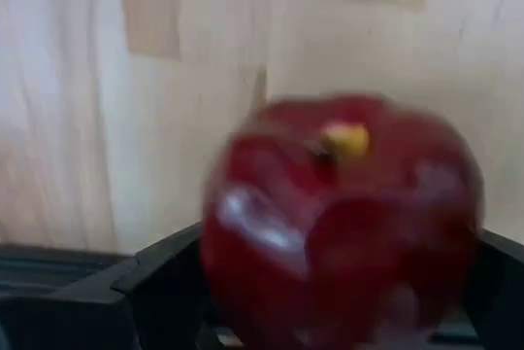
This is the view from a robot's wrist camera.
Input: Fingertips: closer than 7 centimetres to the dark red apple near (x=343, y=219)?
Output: Yes.
